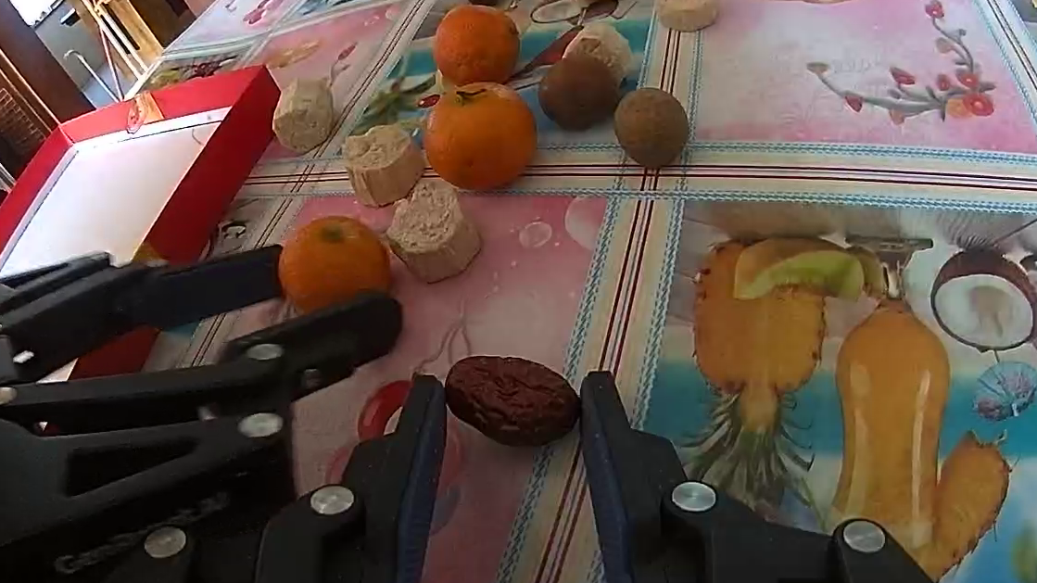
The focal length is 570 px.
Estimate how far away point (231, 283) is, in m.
0.165
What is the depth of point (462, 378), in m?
0.124
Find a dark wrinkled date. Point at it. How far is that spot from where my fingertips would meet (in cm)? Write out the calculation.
Where the fingertips would meet: at (516, 400), depth ≈ 12.9 cm
Dark wrinkled date: at (512, 398), depth ≈ 11.9 cm
Forward = object depth - fingertip depth = 11.9 - 12.9 = -1.0 cm
Right of the fingertips ≈ -0.1 cm
Down from the fingertips ≈ -0.4 cm
Distance = √(forward² + right² + down²) = √((-1.0)² + (-0.1)² + (-0.4)²) = 1.1 cm
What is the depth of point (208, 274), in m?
0.159
